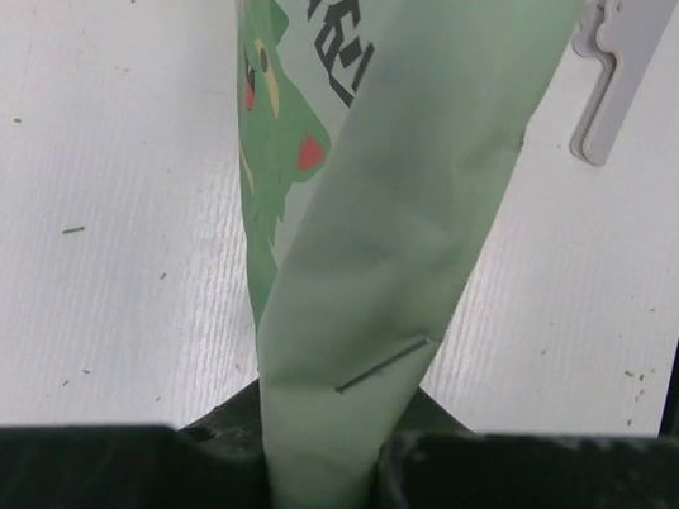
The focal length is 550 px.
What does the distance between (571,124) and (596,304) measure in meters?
0.104

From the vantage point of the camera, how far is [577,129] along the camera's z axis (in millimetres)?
305

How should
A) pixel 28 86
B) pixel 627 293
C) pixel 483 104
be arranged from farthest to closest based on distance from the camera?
1. pixel 627 293
2. pixel 28 86
3. pixel 483 104

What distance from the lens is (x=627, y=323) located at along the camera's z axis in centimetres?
31.1

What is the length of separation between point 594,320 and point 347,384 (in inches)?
11.10

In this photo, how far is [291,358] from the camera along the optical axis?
71 mm

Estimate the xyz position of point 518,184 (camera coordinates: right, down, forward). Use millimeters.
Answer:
(101, -39, 305)

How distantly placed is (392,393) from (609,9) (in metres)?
0.300

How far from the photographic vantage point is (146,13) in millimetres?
292

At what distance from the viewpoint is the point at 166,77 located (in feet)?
0.962

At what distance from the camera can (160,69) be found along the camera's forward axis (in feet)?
0.961

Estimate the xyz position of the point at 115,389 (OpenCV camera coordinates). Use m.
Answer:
(-0.119, 0.072, 0.297)

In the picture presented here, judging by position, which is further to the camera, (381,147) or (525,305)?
(525,305)

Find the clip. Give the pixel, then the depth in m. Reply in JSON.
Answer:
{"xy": [621, 60], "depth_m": 0.297}

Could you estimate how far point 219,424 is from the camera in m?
0.079

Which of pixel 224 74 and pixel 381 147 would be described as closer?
pixel 381 147

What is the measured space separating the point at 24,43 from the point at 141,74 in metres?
0.059

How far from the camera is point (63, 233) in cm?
29.3
